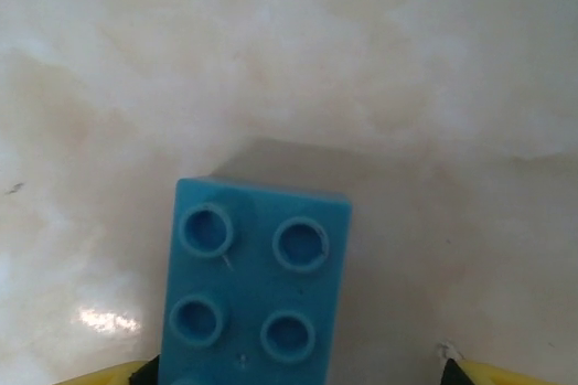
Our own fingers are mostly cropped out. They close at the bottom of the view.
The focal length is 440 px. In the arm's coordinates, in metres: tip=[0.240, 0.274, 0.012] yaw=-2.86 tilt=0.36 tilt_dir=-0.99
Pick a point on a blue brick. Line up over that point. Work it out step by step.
Blue brick: pixel (249, 314)
Going straight down, the gripper lands at: (302, 382)
Error right in the picture: about -0.008 m
Error up in the picture: about 0.020 m
Picture right, in the arm's axes = (cos(yaw), sin(yaw)) = (cos(-2.86), sin(-2.86)) = (-0.961, -0.278)
Picture up, in the arm's axes = (-sin(yaw), cos(yaw)) = (0.278, -0.961)
Move = error right * picture right + error up * picture up = -0.008 * (-0.961, -0.278) + 0.020 * (0.278, -0.961) = (0.013, -0.017) m
Goal = tip + move = (0.240, 0.274) + (0.013, -0.017) = (0.253, 0.257) m
Length of the move = sqrt(0.013^2 + (-0.017)^2) = 0.021 m
Lined up to begin with (within 0.02 m)? 0.021 >= 0.02, so no
